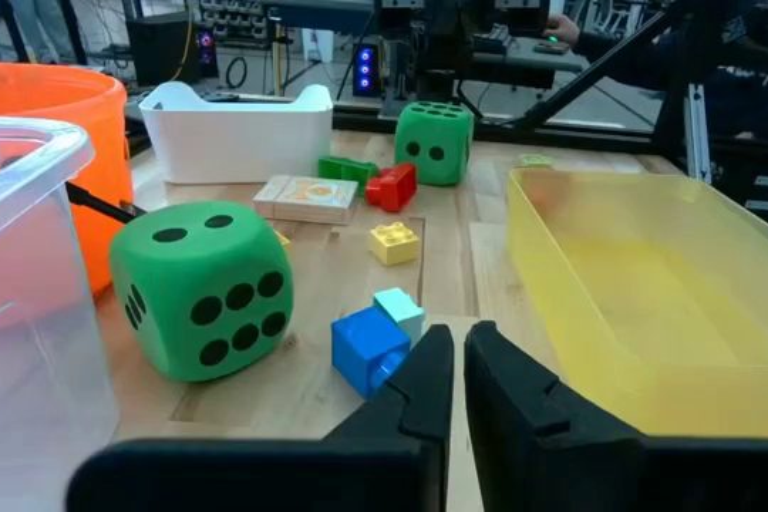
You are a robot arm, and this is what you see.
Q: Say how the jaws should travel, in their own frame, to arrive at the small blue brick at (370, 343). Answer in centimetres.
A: left: 3.5 centimetres, then down: 7.8 centimetres, then forward: 13.3 centimetres
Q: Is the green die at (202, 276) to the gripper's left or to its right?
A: left
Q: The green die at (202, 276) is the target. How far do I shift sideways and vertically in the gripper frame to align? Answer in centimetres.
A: left: 11.8 centimetres, then down: 3.2 centimetres
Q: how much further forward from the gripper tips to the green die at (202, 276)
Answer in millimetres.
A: 119 millimetres
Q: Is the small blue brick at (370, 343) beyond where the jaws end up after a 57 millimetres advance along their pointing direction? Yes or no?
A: yes
